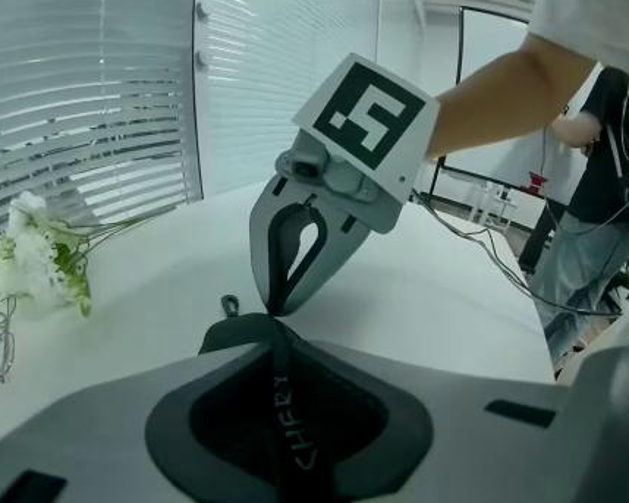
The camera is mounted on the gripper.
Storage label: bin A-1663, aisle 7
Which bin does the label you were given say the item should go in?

The label says it should go in bin A-1663.

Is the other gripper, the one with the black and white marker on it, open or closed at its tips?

Closed at the tips

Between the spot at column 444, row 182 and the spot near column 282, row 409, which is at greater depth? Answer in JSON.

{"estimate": "spot at column 444, row 182"}

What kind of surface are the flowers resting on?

A white tabletop

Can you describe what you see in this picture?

Two grippers, one bearing a black and white marker, are at a dark item on a white table, with white flowers to the left, window blinds behind and people on the right.

